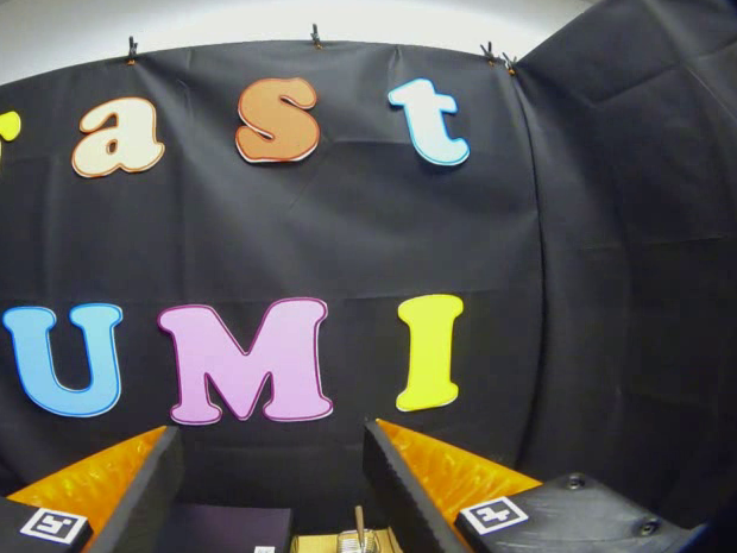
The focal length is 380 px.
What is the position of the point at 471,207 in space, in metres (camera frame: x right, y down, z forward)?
(0.281, -0.202, 0.983)

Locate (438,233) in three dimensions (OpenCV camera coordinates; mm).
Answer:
(177, -119, 945)

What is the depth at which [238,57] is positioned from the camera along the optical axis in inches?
33.85

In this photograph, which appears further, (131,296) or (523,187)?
(523,187)

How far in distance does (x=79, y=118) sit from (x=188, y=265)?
60.0cm

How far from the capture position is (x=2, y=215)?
65.0cm

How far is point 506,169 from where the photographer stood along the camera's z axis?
102.5cm

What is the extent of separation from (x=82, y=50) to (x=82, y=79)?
228mm

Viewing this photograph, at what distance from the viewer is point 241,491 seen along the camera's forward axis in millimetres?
749

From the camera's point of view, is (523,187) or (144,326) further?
(523,187)

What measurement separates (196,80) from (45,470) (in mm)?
1317

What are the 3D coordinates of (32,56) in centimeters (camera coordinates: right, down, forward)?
(-111.8, -91.4, 71.9)

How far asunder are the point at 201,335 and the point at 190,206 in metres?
0.342

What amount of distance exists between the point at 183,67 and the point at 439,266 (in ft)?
3.019

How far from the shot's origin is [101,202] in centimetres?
74.0

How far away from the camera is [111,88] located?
765mm

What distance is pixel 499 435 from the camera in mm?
941

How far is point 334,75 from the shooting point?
92.6 cm

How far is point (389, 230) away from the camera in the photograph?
2.987 feet

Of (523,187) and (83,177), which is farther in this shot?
(523,187)

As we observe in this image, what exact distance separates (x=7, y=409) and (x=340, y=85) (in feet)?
4.548
